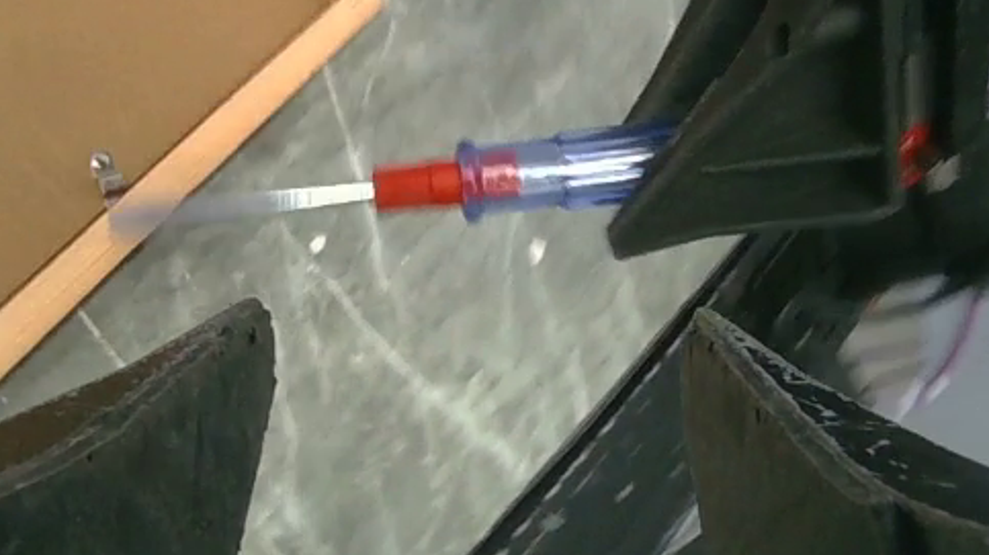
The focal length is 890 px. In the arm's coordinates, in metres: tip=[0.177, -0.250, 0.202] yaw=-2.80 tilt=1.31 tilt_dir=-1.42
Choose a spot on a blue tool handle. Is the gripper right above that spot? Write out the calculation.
Blue tool handle: pixel (572, 171)
Where the gripper would land: (173, 432)
Gap right in the image ≈ 0.065 m
Gap up in the image ≈ 0.065 m
Image right, in the arm's axes = (cos(yaw), sin(yaw)) = (cos(-2.80), sin(-2.80)) = (-0.942, -0.335)
Image up, in the arm's axes = (-sin(yaw), cos(yaw)) = (0.335, -0.942)
Move = gap right × image right + gap up × image up = 0.065 × (-0.942, -0.335) + 0.065 × (0.335, -0.942) = (-0.039, -0.083) m
New position = tip + move = (0.177, -0.250) + (-0.039, -0.083) = (0.138, -0.333) m
Distance to move = √((-0.039)² + (-0.083)²) = 0.092 m
Lined up (within 0.02 m)? 0.092 ≥ 0.02, so no
